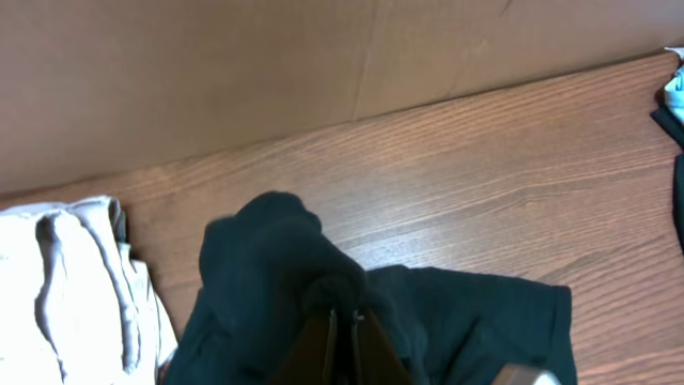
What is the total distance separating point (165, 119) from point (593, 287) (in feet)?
1.75

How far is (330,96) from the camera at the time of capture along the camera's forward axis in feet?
1.34

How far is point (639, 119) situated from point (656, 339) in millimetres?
301

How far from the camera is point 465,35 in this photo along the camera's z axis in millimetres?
362

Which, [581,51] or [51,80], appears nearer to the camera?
[51,80]

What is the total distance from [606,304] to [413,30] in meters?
0.39

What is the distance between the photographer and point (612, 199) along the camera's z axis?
0.46 m

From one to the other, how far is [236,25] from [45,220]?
282mm

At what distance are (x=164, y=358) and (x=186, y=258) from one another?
0.11m

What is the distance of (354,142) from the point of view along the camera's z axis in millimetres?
483

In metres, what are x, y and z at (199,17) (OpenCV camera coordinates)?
(-0.103, -0.126, 0.247)

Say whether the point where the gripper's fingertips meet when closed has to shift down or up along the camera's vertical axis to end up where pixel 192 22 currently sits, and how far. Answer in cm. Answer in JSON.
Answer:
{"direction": "up", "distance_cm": 15.7}

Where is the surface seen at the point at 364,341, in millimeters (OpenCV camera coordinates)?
(4, 29, 68)

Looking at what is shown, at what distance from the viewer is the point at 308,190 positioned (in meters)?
0.46

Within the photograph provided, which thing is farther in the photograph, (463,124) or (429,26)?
(463,124)

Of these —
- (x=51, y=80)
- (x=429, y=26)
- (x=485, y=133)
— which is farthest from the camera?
(x=485, y=133)

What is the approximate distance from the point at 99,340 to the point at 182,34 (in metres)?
0.30

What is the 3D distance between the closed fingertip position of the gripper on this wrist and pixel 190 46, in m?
0.26

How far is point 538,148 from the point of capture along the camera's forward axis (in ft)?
1.58

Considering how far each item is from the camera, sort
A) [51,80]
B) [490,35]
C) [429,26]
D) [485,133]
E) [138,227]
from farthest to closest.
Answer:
[485,133] > [138,227] > [490,35] > [429,26] > [51,80]

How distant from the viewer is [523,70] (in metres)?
0.48

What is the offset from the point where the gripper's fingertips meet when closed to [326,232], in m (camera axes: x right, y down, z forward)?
(-0.021, 0.016, 0.346)

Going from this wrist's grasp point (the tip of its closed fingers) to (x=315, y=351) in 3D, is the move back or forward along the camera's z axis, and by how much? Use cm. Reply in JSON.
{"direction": "back", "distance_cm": 3.1}

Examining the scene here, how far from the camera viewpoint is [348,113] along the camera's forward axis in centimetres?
46.6

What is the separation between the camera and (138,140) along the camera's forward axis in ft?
1.28

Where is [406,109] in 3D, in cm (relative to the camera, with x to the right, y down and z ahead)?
(9.1, -12.1, 50.1)

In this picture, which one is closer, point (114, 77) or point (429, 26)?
point (114, 77)
